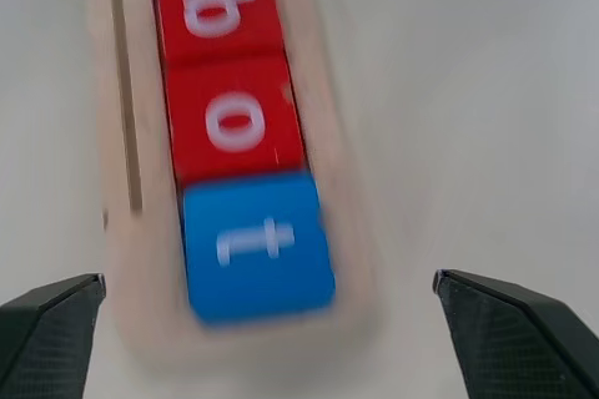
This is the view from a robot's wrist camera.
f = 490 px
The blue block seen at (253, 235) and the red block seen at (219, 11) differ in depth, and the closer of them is the blue block.
